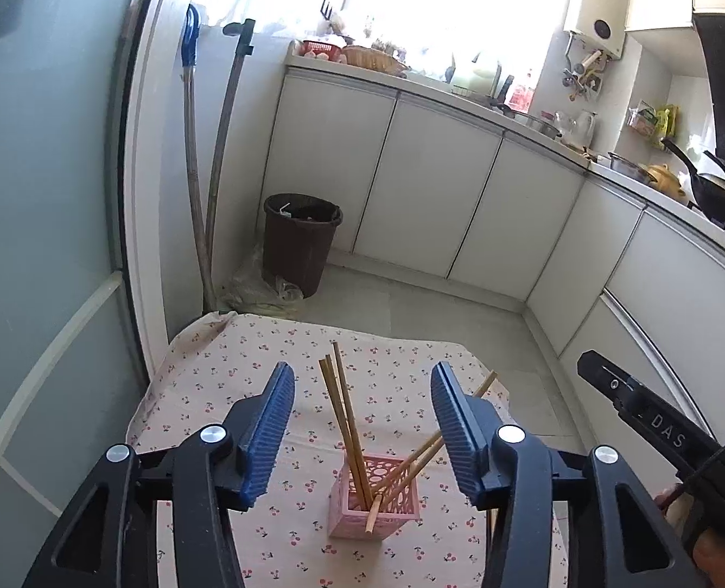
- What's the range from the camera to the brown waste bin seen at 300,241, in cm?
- 99.3 cm.
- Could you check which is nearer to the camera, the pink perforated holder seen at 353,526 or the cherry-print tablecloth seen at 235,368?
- It looks like the pink perforated holder is nearer.
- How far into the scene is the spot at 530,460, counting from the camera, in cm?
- 6.7 cm.
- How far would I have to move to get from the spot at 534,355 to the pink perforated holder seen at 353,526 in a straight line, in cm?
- 116.0 cm
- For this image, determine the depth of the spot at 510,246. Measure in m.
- About 1.261 m from the camera.
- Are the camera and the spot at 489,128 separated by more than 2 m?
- No.
